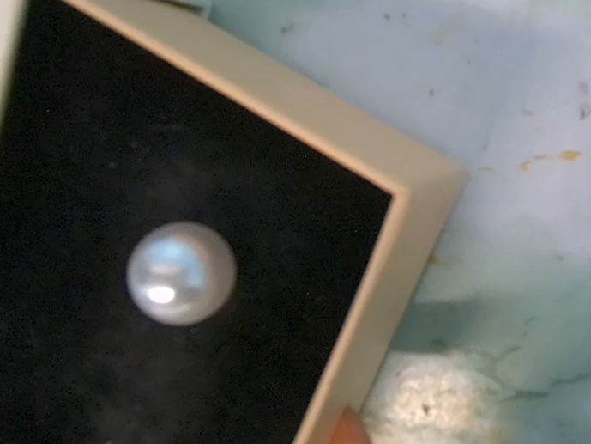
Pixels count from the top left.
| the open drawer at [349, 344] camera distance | 8 cm |
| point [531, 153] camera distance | 9 cm |
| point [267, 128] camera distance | 8 cm |
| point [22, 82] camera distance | 10 cm |
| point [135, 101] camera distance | 9 cm |
